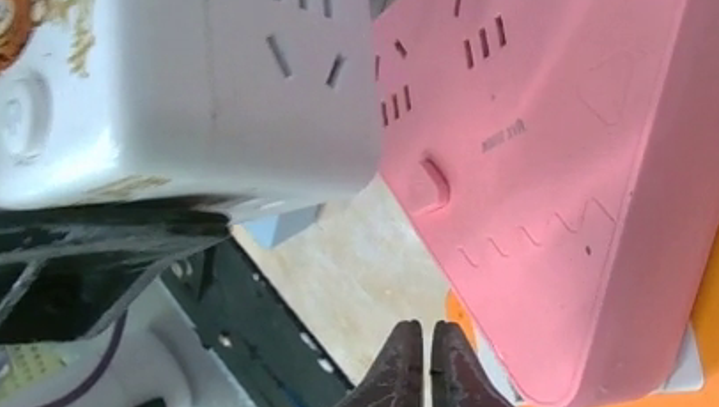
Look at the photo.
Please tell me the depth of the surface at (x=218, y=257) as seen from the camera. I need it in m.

0.464m

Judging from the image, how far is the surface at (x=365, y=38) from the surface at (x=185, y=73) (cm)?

4.5cm

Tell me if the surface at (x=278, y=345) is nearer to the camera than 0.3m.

Nope

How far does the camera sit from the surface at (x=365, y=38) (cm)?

15.6cm

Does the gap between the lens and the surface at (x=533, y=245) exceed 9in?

Nope

